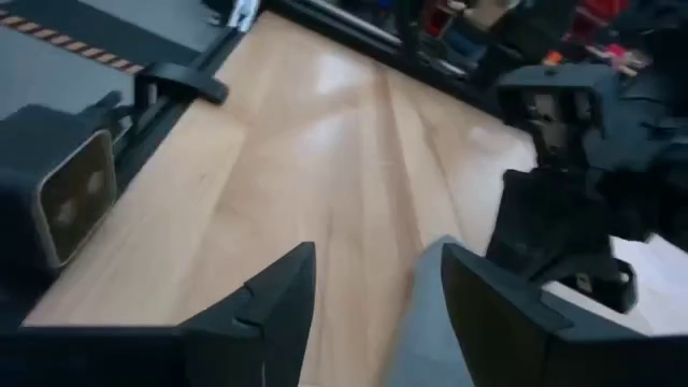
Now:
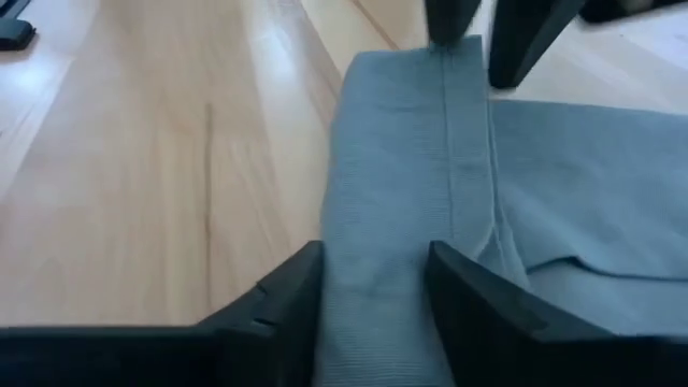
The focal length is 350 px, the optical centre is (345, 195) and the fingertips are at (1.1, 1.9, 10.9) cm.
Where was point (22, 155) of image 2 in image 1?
[215, 197]
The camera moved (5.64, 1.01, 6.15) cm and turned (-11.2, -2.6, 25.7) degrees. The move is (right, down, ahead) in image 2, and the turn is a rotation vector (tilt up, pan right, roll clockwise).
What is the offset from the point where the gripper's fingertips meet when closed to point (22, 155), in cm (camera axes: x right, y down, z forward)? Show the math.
In image 1: (215, 197)
Lens distortion: small
Without the rotation = (215, 197) rotated by (11.2, 2.6, -25.7) degrees = (231, 183)
Disparity in x = 231 - 22 = 209 px
Pixels from centre = 231 - 345 = -114 px
Depth = (focal length · move right - pixels from centre · move ahead) / disparity = (350 · 5.64 - (-114) · 6.15) / 209 = (1974 - (-701.1)) / 209 = 2675.1 / 209 = 12.8 cm
Right of the camera ≈ -12.0 cm
Down from the camera ≈ -1.5 cm
Offset = (right, down, depth) - fingertips = (-12.0, -1.5, 12.8) - (1.1, 1.9, 10.9) = (-13.1, -3.4, 1.9) cm
Between the fingers? no
